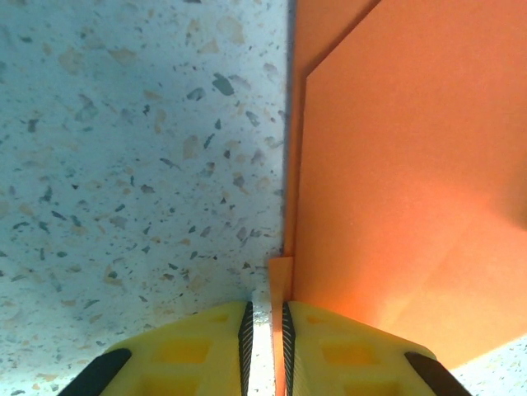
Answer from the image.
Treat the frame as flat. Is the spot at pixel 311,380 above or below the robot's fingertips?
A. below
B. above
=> A
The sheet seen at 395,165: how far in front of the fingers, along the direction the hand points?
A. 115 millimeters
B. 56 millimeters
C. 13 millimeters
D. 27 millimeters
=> C
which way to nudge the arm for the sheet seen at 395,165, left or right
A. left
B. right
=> B
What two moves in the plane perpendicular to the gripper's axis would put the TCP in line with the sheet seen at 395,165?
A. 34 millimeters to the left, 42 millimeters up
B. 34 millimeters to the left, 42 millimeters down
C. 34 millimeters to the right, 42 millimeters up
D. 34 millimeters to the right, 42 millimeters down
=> C
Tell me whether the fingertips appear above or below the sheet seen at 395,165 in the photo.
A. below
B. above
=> A
